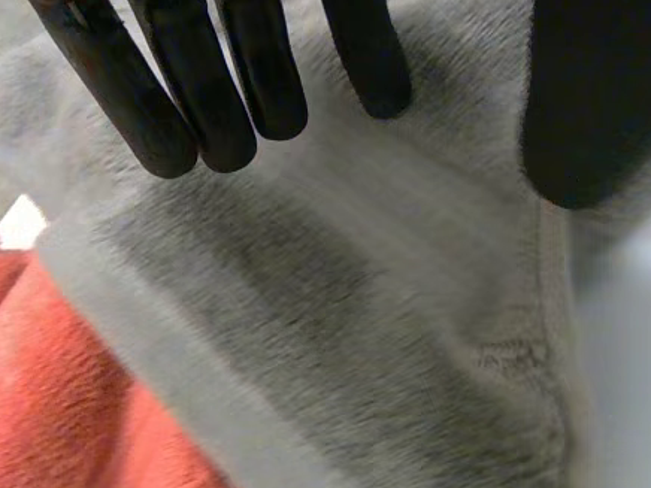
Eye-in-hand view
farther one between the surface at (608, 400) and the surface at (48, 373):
The surface at (48, 373).
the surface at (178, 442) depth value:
14 cm.
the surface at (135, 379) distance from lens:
16 cm.
